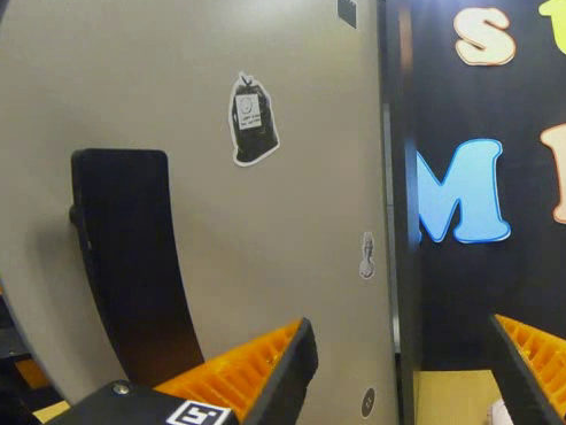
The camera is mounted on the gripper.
<question>Distance of the point at (x=273, y=43) from the lens? Roughly is fine. Spell it out.</question>
<answer>Twenty centimetres</answer>
<question>Can you tell how far the point at (x=524, y=241) is from the camera? Roughly is fine. Spell it out.</question>
<answer>Seventy-four centimetres</answer>
<question>What's the distance to the point at (x=471, y=55) from the camera position? Roughly is fine. Spell it out.</question>
<answer>Eighty-two centimetres</answer>
<question>At what distance from the camera does the point at (x=434, y=174) appear? Roughly is fine. Spell it out.</question>
<answer>Eighty-five centimetres</answer>
